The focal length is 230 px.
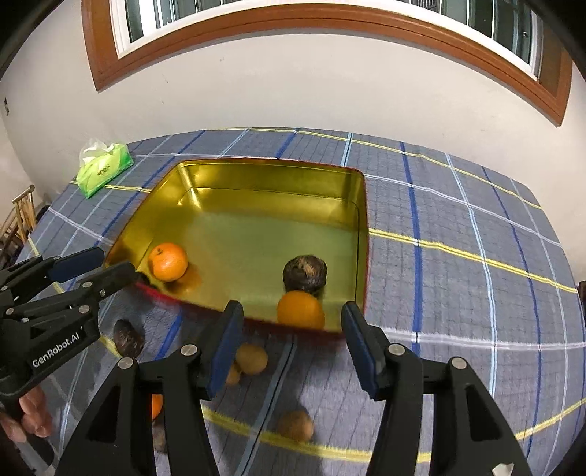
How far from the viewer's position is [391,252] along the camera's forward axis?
0.223 metres

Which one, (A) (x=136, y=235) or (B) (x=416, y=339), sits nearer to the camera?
(B) (x=416, y=339)

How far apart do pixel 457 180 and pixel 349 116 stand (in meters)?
0.301

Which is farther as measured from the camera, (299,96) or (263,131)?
(299,96)

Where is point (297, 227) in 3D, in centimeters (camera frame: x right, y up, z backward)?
(0.6, 2.3, -24.6)

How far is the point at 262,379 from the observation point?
0.153 m

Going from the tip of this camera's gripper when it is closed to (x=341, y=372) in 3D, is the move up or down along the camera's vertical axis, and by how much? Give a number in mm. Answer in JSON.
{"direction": "down", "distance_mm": 61}

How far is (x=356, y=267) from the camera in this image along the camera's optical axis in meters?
0.212

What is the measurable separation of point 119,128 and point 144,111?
0.178 metres

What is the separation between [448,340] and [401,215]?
0.159 m

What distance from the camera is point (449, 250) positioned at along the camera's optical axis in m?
0.219

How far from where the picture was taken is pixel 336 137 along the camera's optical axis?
381mm

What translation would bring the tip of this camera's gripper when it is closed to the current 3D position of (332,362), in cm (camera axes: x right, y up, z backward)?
(3.1, -5.3, -3.1)

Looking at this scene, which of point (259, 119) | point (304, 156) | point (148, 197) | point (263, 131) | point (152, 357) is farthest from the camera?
point (259, 119)

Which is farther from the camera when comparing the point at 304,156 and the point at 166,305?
the point at 304,156

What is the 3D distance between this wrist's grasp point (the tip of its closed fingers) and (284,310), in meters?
0.033

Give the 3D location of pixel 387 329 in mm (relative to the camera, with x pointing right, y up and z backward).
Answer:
(83, -70, -174)

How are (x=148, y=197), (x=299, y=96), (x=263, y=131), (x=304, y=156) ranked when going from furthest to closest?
(x=299, y=96), (x=263, y=131), (x=304, y=156), (x=148, y=197)

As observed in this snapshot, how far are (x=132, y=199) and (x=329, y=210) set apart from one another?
1.038 feet

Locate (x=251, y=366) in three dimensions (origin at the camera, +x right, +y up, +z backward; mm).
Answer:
(-29, -85, -145)

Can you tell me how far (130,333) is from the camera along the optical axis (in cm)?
15.2

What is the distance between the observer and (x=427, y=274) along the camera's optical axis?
20.3 cm

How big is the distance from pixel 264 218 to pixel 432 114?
495mm

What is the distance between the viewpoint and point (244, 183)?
0.279 metres

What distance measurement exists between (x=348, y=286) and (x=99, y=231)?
0.369 m

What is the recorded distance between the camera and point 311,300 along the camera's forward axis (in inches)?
6.28

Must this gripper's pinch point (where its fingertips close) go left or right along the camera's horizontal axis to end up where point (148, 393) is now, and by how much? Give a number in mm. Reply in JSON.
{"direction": "left", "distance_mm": 55}
